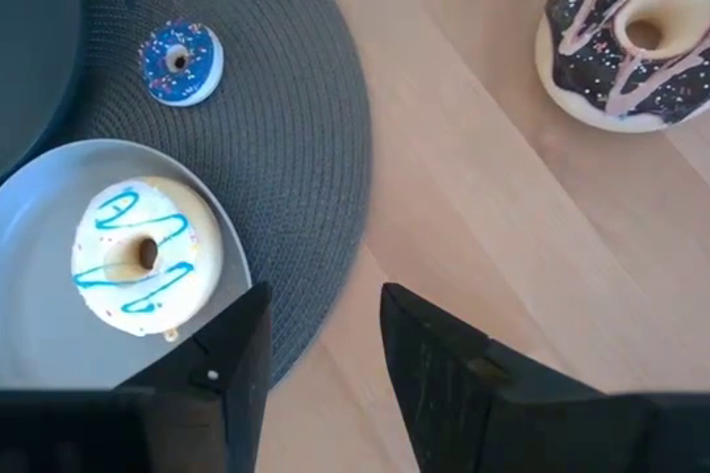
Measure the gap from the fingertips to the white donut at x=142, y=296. Approximately 14.0 centimeters.
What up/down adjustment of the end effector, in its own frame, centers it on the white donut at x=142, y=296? You'd move 4.9 centimeters down.
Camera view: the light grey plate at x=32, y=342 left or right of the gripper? Left!
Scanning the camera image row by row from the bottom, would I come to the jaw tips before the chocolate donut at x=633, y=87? Yes.
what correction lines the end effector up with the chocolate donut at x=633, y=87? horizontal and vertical Slide 13.0 centimeters right and 5.2 centimeters up.
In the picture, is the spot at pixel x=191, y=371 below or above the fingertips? In the picture, the spot at pixel x=191, y=371 is below the fingertips.
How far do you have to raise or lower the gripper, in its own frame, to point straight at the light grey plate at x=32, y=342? You'd move 10.4 centimeters down.
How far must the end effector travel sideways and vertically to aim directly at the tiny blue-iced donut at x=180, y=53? It needs 7.4 centimeters left and 6.9 centimeters up.
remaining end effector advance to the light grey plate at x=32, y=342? I'd say 13.6 centimeters.
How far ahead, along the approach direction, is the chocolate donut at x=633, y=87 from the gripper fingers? 8.9 centimeters ahead.
